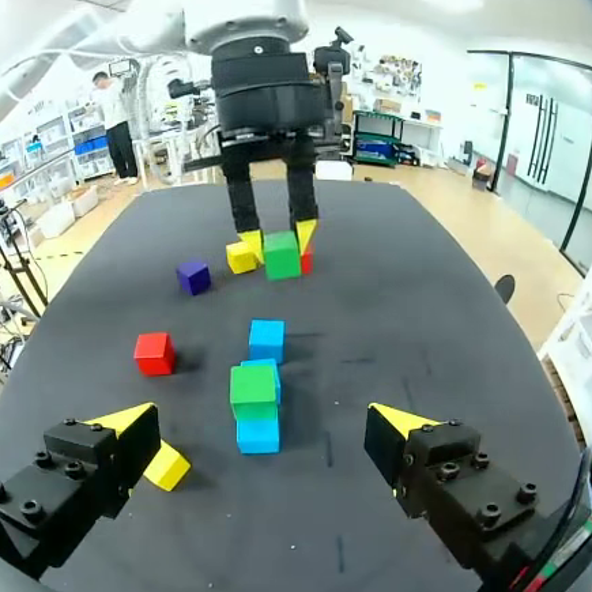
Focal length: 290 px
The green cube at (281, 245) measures 1.2 inches across.
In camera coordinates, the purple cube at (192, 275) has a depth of 13.0 inches.
